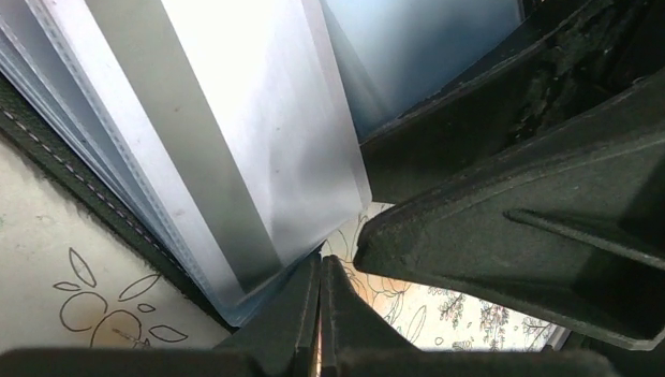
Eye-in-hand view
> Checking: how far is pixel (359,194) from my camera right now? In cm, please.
13.8 cm.
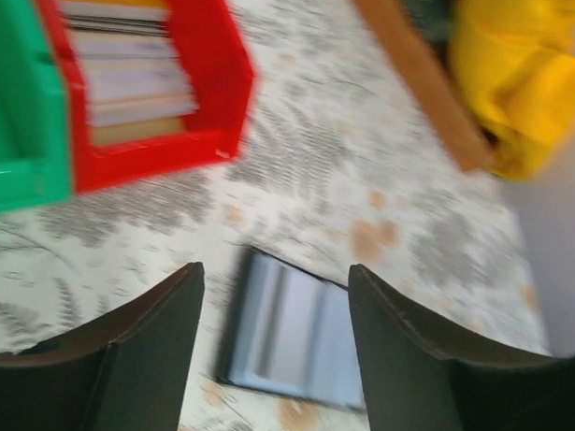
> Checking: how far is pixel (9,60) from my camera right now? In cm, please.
20.0 cm.
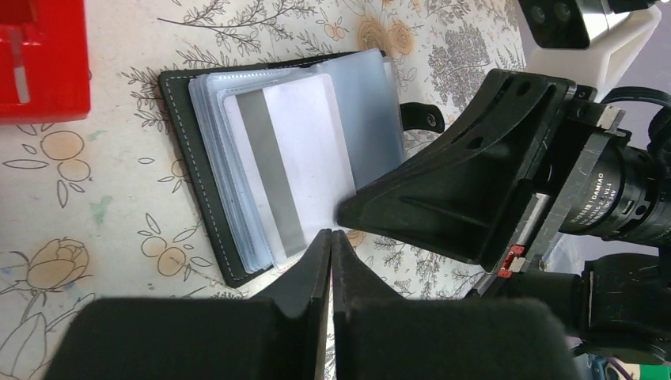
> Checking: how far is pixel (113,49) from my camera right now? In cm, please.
14.1 cm.
